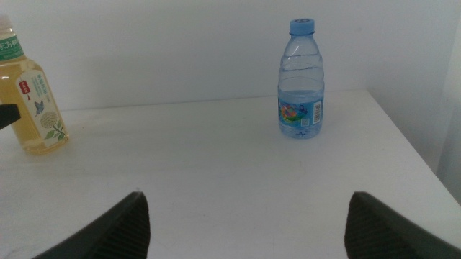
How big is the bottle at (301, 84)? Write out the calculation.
Actual size ≈ 16.6 cm
Edges: (301, 19), (301, 138)
Size in the image = 138 − 19 = 119 px
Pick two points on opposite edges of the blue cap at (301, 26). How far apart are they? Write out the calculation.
Actual size ≈ 3.1 cm
Edges: (289, 26), (314, 26)
Size in the image = 314 − 289 = 25 px
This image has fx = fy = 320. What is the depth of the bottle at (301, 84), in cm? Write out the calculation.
Distance = focal length × actual size / size in the image = 320 × 16.6 / 119 = 44.6 cm
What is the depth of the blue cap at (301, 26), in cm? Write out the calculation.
Distance = focal length × actual size / size in the image = 320 × 3.1 / 25 = 39.7 cm
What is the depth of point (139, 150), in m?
0.502
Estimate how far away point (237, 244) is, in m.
0.320
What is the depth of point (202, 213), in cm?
36.3
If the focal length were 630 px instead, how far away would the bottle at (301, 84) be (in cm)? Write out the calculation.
Distance = focal length × actual size / size in the image = 630 × 16.6 / 119 = 87.9 cm
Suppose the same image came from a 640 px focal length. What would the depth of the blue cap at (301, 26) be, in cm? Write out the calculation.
Distance = focal length × actual size / size in the image = 640 × 3.1 / 25 = 79.4 cm
